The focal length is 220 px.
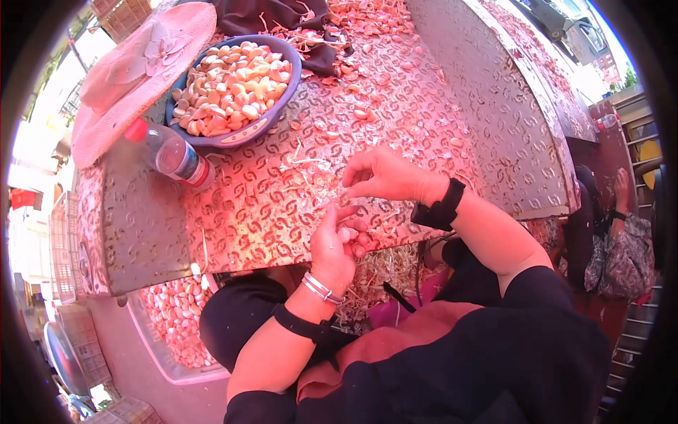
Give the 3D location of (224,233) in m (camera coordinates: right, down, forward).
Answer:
(-0.215, 0.025, 0.373)

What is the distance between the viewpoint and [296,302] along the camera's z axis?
260 millimetres

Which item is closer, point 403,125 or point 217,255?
point 217,255

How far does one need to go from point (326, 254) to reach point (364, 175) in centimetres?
13.9

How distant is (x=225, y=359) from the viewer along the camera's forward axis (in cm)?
24.7

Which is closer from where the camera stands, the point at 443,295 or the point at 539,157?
the point at 539,157

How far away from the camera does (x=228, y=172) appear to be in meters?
0.384

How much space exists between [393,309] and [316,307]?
44.6 cm

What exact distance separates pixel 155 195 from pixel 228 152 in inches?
6.80

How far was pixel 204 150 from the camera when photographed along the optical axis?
0.380m

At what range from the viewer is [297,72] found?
308 mm

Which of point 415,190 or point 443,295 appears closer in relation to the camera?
point 415,190

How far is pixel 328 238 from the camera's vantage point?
281mm

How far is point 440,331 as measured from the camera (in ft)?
0.831

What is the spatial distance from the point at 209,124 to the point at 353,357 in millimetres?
425

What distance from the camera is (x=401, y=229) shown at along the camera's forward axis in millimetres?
394

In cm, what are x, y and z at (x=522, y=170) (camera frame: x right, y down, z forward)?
(35.5, -9.5, 29.5)

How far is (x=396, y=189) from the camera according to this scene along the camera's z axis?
26.5 cm

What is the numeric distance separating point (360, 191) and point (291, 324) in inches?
7.80

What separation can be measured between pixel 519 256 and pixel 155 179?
1.860ft

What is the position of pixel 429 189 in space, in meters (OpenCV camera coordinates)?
(0.116, -0.039, 0.257)
